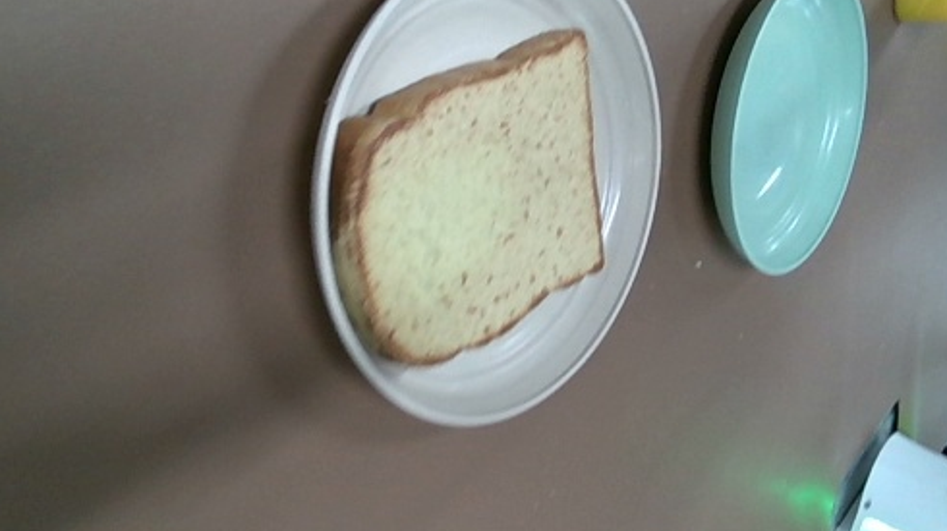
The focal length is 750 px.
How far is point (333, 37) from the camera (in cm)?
26.5
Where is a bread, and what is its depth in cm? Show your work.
Pixel: (464, 180)
Edges: (454, 70), (475, 345)
Span in pixels = sqrt((475 - 454)^2 + (345 - 70)^2) = 276 px
Real span: about 11.3 cm
Distance from the camera = focal length * real span / span in pixels = 750 * 11.3 / 276 = 30.7 cm
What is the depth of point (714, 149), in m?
0.458
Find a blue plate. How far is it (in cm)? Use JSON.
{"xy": [791, 105], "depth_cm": 51.7}
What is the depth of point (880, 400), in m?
0.866
